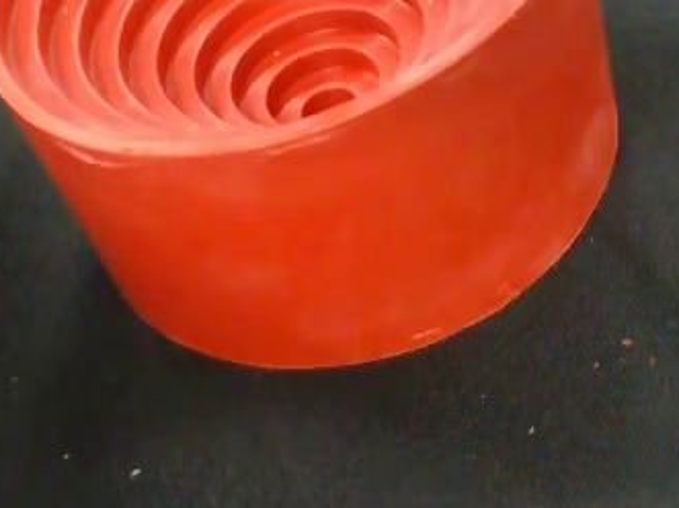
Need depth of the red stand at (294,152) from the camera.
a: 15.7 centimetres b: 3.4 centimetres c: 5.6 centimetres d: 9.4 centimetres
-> a
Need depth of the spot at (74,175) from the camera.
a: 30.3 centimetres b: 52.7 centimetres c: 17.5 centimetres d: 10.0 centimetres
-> c
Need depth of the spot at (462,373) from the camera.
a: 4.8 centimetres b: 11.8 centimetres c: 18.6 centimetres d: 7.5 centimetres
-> c
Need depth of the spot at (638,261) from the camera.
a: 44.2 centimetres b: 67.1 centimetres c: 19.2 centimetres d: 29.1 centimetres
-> c
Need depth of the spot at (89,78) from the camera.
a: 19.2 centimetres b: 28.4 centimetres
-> a
